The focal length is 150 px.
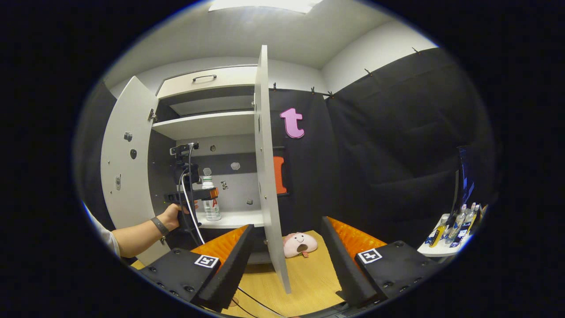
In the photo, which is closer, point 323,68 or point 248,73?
point 248,73

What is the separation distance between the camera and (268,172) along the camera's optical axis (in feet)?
0.776

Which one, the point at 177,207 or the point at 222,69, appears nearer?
the point at 177,207

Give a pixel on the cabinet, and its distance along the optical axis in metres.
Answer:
[198,128], 0.565 metres

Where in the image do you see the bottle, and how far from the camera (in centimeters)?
(210, 204), 51.7 centimeters

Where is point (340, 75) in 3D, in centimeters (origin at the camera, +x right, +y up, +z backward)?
(79.0, 137.5, -150.1)

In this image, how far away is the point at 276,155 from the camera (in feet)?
3.636

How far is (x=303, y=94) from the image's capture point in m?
1.218

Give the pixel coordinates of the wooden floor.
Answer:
[304,282]

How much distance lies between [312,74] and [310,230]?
7.845ft

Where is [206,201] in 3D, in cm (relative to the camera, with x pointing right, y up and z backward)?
(-32.5, -18.7, -51.2)

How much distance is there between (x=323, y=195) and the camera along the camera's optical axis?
3.731 feet

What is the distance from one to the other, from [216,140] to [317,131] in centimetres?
83.0

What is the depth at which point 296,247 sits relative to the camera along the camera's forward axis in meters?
0.769

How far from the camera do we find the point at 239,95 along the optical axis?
602 millimetres

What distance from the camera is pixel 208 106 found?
0.652 m

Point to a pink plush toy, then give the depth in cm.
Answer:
(299, 244), 77.6 cm

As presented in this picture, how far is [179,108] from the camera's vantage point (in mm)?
587

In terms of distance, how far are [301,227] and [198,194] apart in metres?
0.977

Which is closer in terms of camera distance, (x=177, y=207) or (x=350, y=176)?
(x=177, y=207)

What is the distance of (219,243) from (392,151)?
1.044 meters
